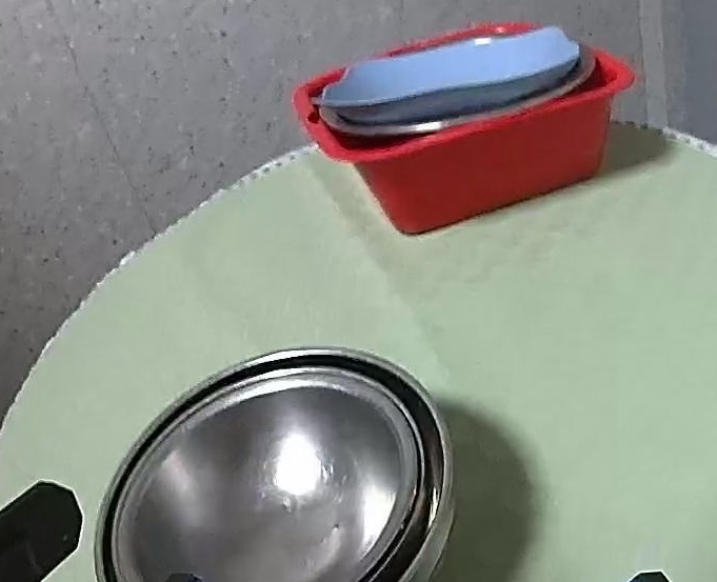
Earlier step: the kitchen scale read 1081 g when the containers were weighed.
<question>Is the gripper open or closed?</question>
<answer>Open</answer>
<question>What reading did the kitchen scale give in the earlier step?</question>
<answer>1081 g</answer>
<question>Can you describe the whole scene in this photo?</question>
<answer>A table with a rounded edge and a pale green covering stands against a grey background. Shiny metal bowls sit nested together in the foreground, and a red container near the far edge holds a light blue item and something with a metallic rim. Dark gripper tips show at the bottom of the view.</answer>
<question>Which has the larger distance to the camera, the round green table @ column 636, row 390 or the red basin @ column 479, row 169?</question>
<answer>The red basin.</answer>
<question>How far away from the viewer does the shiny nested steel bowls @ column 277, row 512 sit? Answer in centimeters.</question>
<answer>25.4 centimetres.</answer>
